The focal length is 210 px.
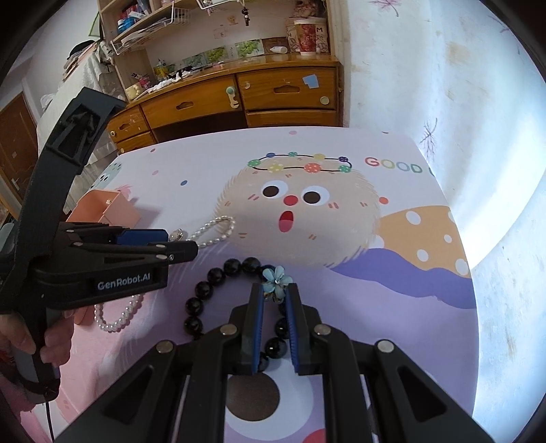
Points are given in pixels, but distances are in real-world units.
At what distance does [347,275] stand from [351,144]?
0.652 feet

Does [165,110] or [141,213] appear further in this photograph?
[165,110]

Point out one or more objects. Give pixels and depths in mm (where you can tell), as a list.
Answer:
- table mat (392, 290): 141 mm
- black bead bracelet (205, 290)

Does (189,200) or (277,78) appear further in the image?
(277,78)

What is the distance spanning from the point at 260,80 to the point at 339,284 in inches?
27.47

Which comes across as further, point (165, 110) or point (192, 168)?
point (165, 110)

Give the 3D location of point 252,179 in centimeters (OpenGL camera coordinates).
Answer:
(-2.6, 6.5, -24.0)

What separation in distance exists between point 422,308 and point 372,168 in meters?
0.172

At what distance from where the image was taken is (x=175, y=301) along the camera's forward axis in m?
0.162

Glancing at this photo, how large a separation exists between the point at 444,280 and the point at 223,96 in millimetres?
810

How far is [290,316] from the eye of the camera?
0.089 meters

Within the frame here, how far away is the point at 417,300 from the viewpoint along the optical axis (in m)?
0.131

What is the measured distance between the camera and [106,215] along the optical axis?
0.600 feet

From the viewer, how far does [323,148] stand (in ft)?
0.860

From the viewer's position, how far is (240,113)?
694 mm

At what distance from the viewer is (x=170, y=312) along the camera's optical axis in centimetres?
15.6

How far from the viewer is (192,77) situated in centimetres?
59.2

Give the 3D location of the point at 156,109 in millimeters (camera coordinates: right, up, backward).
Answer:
(-511, 548, -684)
